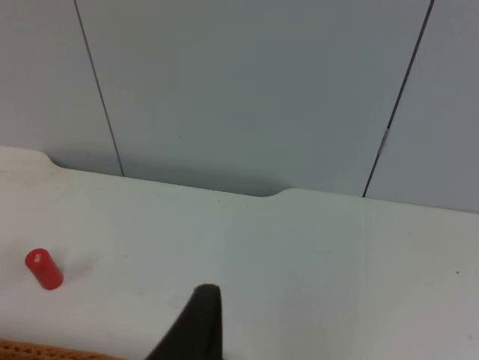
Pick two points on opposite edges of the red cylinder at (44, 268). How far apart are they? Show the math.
Real size ≈ 2.8 cm
Edges: (35, 276), (53, 262)
Size in pixels = √((53 - 35)² + (276 - 262)²) = 23 px
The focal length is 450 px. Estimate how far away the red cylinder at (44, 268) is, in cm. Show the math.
Distance = focal length · real size / size in pixels = 450 · 2.8 / 23 = 54.8 cm
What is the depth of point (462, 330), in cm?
59.2
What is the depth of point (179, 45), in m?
0.573
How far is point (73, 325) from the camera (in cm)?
58.9
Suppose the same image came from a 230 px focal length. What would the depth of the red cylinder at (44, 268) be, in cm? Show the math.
Distance = focal length · real size / size in pixels = 230 · 2.8 / 23 = 28.0 cm
